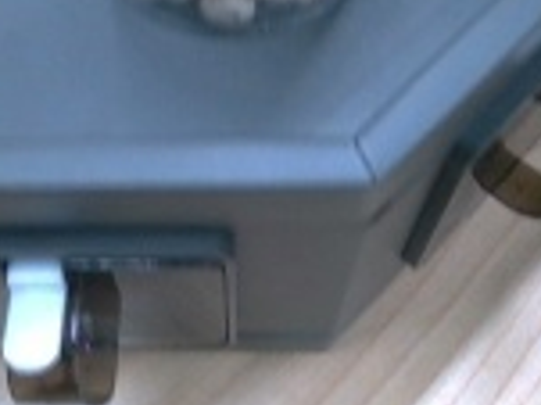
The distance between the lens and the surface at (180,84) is 16.1 cm.
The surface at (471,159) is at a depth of 15.9 cm.
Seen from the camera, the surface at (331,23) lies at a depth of 16.8 cm.
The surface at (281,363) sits 24.2 cm from the camera.
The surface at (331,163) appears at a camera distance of 12.8 cm.
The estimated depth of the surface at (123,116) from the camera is 15.8 cm.
